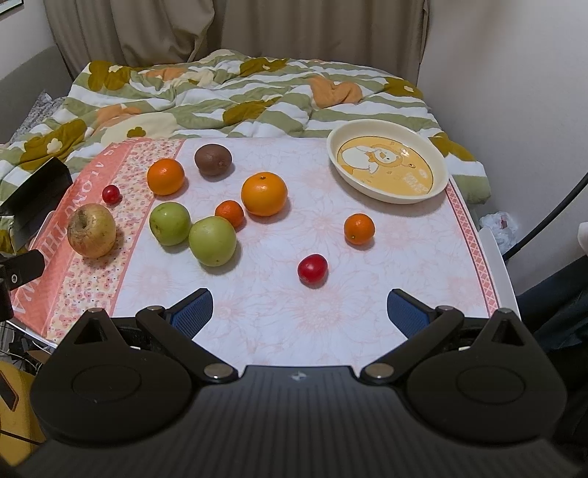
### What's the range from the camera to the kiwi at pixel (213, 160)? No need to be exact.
Its depth is about 37cm.

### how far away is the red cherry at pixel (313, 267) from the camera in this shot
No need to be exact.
About 29cm from the camera.

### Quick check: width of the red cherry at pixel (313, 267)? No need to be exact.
Around 3cm, I'd say.

